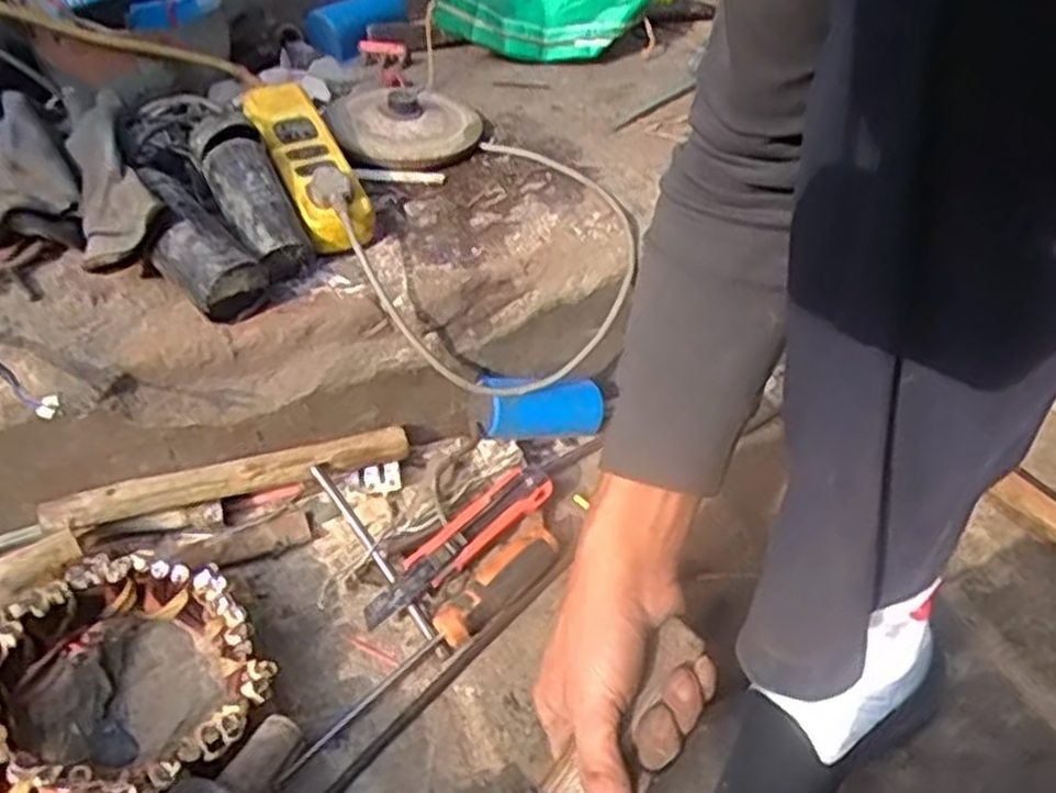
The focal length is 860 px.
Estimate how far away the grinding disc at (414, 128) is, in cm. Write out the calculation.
Endpoints: (329, 126), (484, 127)
Physical size ~ 14.3 cm
Size in the image = sqrt((484 - 329)**2 + (127 - 126)**2) = 155 px
Distance = focal length * physical size / size in the image = 860 * 14.3 / 155 = 79.3 cm
